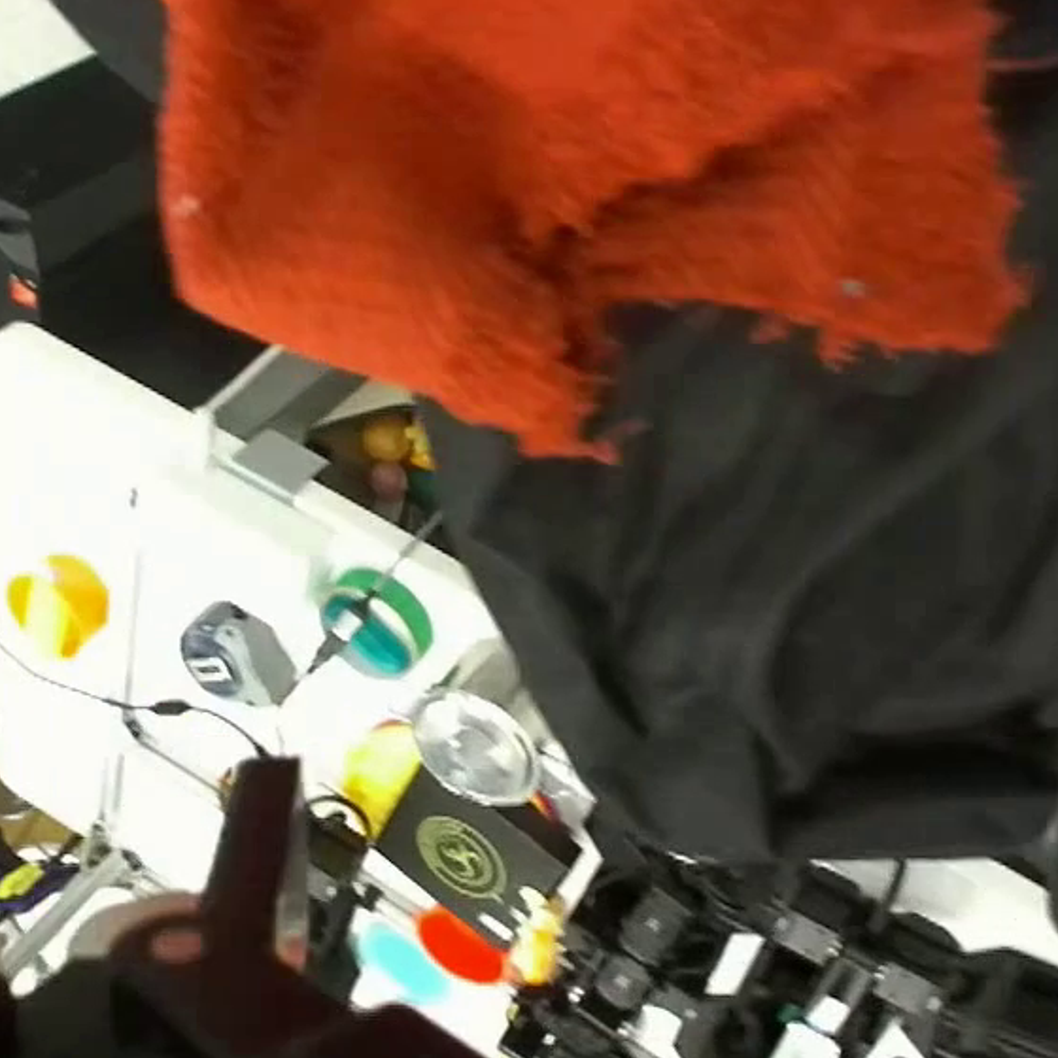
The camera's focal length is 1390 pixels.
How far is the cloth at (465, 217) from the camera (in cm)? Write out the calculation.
Physical size ≈ 15.4 cm
Edges: (163, 217), (1011, 217)
Apparent size = 1011 − 163 = 848 px
Depth = focal length × physical size / apparent size = 1390 × 15.4 / 848 = 25.2 cm
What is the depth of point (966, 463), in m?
0.311
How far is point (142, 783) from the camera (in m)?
1.258
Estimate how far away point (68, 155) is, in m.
1.282
